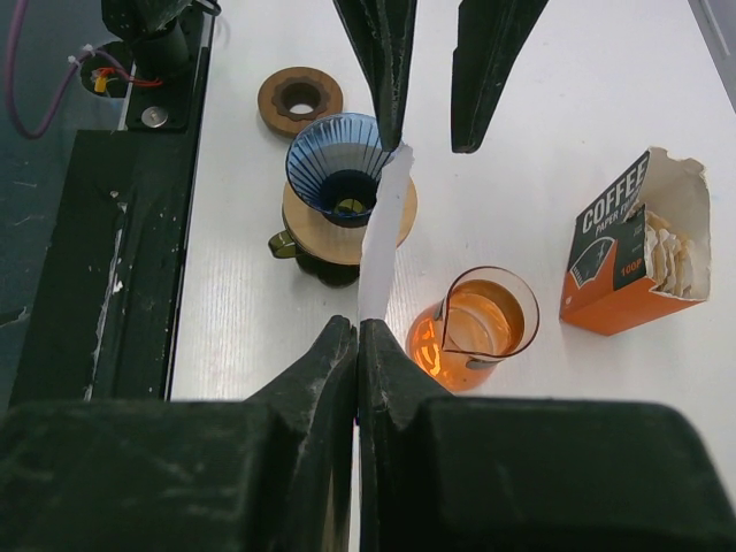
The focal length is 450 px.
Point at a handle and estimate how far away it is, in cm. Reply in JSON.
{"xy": [282, 246], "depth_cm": 40.7}
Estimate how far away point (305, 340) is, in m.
0.447
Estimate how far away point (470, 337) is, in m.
0.385
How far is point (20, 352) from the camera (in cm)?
42.2
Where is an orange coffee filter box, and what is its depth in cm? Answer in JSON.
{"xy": [639, 255], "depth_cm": 36.4}
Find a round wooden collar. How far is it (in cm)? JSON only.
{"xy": [292, 86], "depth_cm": 53.4}
